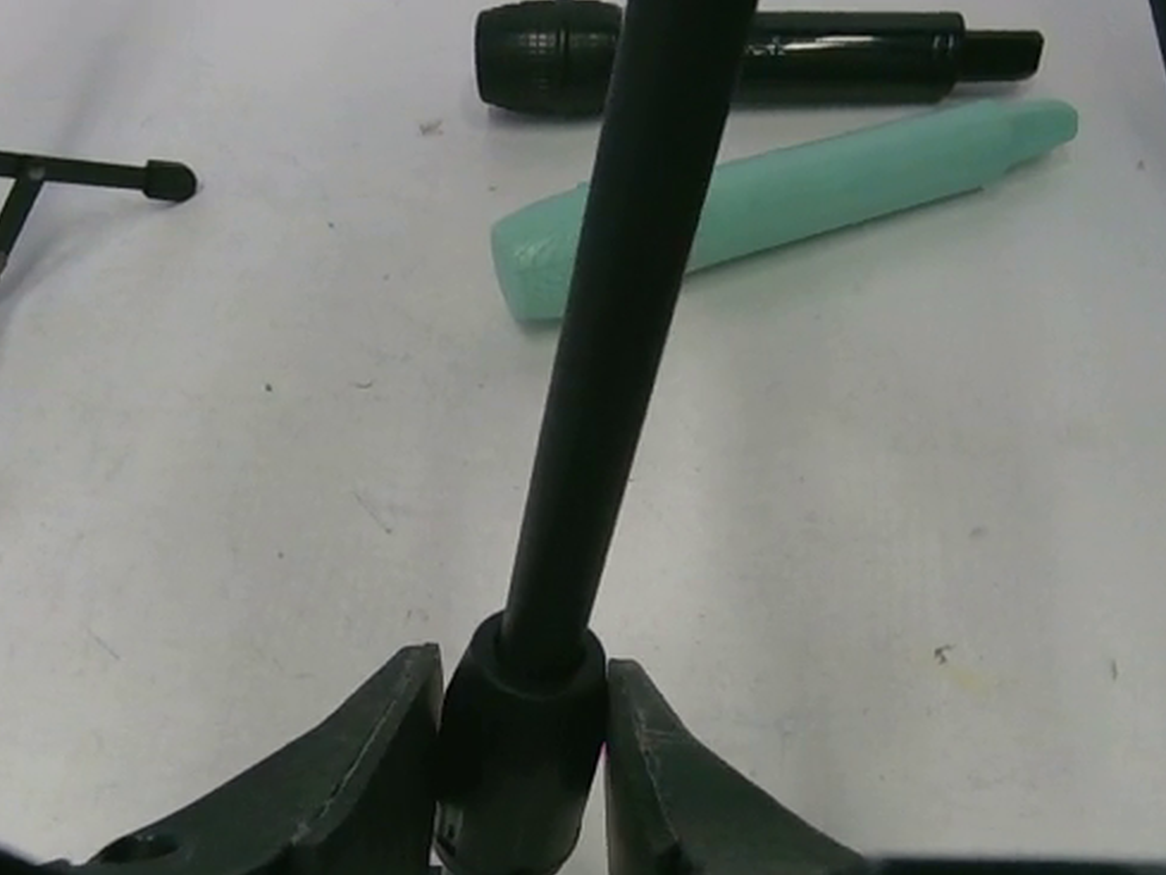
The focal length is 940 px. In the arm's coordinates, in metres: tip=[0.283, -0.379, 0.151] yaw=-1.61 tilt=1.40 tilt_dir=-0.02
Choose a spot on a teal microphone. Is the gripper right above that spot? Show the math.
Teal microphone: at (783, 196)
Going straight down, the gripper lands at: (521, 678)
Offset right in the picture ≈ 0.077 m
Offset up in the picture ≈ 0.234 m
Picture right, in the arm's axes = (cos(yaw), sin(yaw)) = (cos(-1.61), sin(-1.61)) = (-0.039, -0.999)
Picture up, in the arm's axes = (-sin(yaw), cos(yaw)) = (0.999, -0.039)
Move = offset right · picture right + offset up · picture up = 0.077 · (-0.039, -0.999) + 0.234 · (0.999, -0.039) = (0.231, -0.086) m
Target = tip + move = (0.283, -0.379) + (0.231, -0.086) = (0.514, -0.465) m
Length of the move = √(0.231² + (-0.086)²) = 0.246 m
Lined up (within 0.02 m)? 0.246 ≥ 0.02, so no
